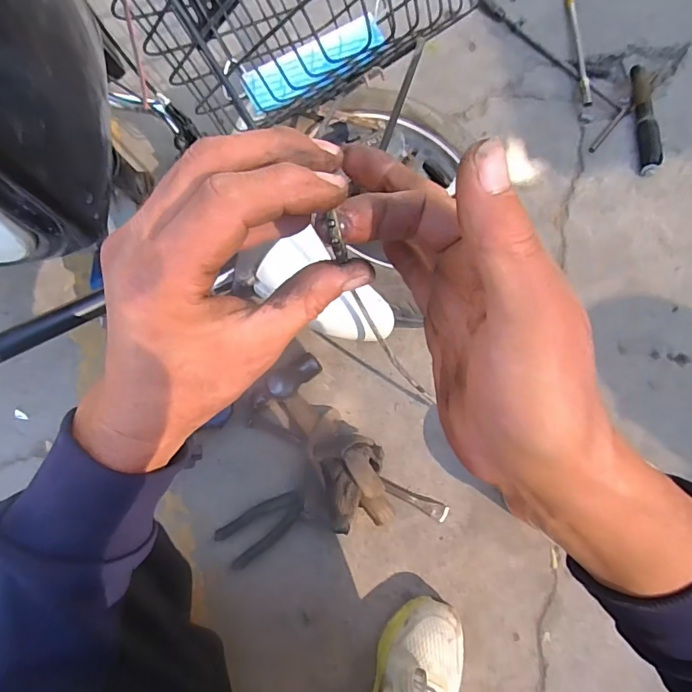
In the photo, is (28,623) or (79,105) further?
(79,105)

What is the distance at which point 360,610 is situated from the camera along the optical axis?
2.088 feet

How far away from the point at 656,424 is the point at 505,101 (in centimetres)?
54.1

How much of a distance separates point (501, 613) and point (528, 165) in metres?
0.661

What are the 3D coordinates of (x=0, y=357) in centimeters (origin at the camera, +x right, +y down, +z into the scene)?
(-32.1, 1.1, 41.7)

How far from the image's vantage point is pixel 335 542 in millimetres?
647

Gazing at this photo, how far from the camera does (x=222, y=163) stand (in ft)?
0.543

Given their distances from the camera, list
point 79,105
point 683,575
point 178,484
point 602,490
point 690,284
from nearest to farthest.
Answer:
point 602,490 → point 683,575 → point 79,105 → point 178,484 → point 690,284

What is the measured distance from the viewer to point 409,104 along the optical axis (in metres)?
0.688

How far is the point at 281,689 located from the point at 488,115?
888 mm

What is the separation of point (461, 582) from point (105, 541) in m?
0.565

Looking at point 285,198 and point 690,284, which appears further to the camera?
point 690,284

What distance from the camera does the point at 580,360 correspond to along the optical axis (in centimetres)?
15.6

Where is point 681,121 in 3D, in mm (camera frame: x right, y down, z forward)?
(506, -340, 765)

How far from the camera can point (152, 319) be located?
16.4cm

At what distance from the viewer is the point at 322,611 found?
0.630 metres

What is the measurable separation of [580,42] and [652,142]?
0.194 meters

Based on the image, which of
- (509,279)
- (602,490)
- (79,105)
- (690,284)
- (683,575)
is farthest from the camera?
(690,284)

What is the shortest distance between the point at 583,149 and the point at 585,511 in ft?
2.416

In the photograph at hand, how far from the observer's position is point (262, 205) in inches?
6.16

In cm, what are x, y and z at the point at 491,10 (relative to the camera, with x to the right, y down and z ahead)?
(22.6, -52.9, 78.0)

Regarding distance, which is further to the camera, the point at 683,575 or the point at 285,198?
the point at 683,575

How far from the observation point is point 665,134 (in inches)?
30.33
